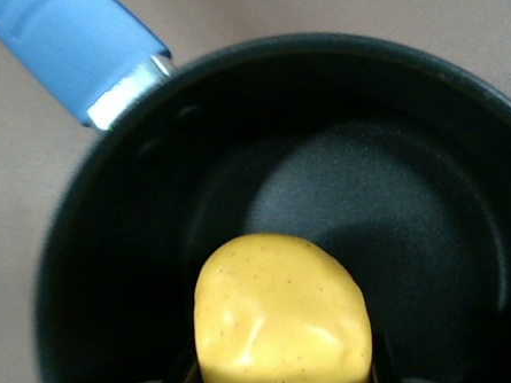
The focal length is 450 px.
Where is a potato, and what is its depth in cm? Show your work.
Pixel: (281, 358)
Edge pixels: (198, 364), (372, 340)
Span in the image = √((372 - 198)² + (364 - 340)²) = 176 px
Actual span ≈ 5.3 cm
Depth = focal length · actual span / span in the image = 450 · 5.3 / 176 = 13.6 cm
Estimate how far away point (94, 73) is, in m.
0.133
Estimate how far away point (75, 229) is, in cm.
12.6
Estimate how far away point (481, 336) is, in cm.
19.2
